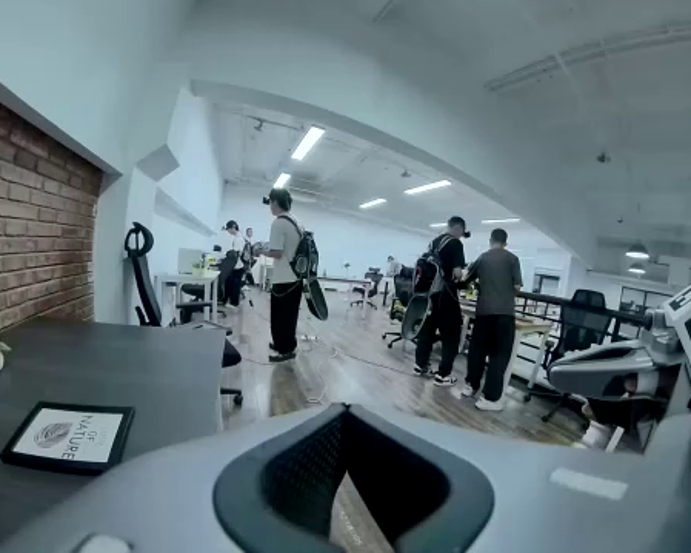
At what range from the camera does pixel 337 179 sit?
479.0 cm

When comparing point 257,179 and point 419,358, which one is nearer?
point 419,358

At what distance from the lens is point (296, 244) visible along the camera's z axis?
6.864 feet

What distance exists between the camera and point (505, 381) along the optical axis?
1.565 meters

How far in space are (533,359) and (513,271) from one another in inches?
52.59

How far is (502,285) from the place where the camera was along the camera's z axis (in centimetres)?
168.7

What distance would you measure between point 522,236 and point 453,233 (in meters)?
3.614

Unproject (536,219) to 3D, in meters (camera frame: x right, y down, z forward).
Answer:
(2.449, -0.773, 2.498)

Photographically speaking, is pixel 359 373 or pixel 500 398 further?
pixel 359 373

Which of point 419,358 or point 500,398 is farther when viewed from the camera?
point 419,358

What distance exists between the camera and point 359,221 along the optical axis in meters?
4.761

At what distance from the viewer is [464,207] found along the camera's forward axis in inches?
175.08

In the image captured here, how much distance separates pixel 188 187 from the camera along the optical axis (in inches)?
86.64

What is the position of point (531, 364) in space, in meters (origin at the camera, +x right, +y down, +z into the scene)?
(2.211, 1.000, 2.208)

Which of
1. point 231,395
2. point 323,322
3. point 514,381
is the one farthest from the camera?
point 323,322

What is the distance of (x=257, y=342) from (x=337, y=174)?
12.391ft

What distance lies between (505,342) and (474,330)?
0.944 feet

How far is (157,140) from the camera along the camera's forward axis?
0.959 metres

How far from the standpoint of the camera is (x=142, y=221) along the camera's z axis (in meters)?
1.150

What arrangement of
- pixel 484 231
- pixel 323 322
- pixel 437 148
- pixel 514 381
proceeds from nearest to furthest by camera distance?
pixel 437 148 → pixel 514 381 → pixel 323 322 → pixel 484 231

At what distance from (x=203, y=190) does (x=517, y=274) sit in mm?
3833

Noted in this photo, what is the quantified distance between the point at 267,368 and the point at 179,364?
1.596 m

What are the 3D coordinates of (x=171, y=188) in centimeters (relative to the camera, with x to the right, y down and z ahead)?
(-147.9, -77.8, 167.2)
